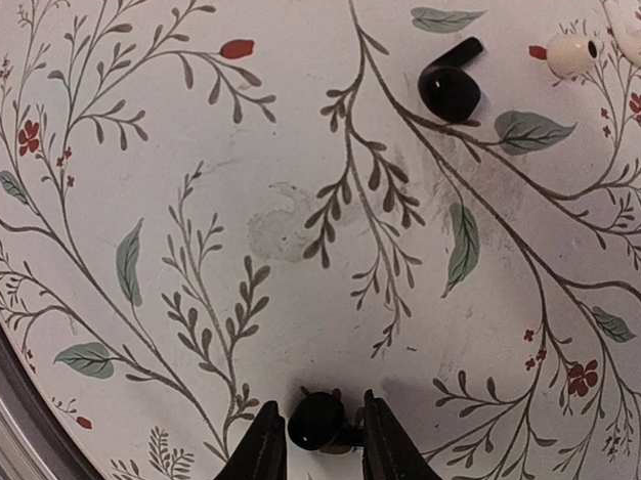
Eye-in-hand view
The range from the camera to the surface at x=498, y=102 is 93 mm.
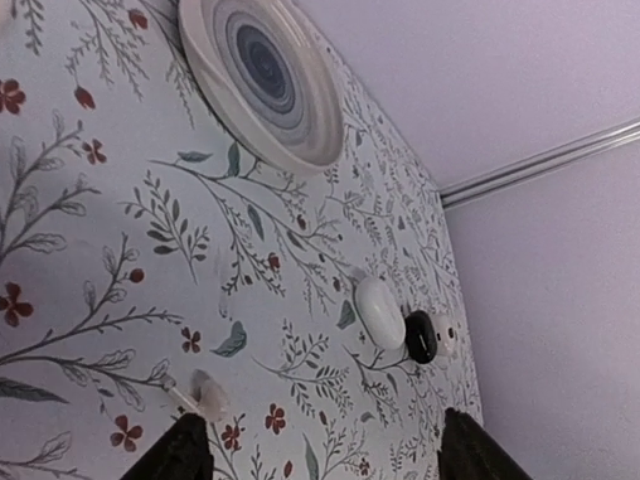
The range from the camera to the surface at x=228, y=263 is 223 mm.
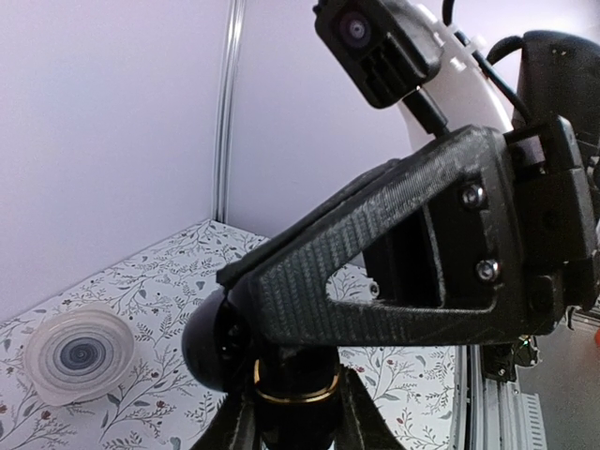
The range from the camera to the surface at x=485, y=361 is 465 mm.
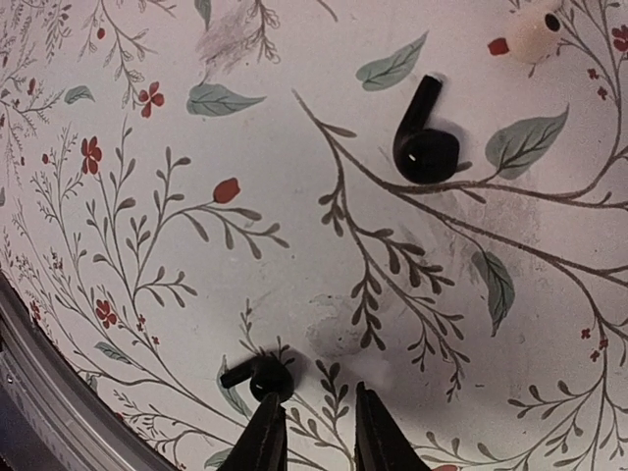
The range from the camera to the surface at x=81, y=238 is 140 mm.
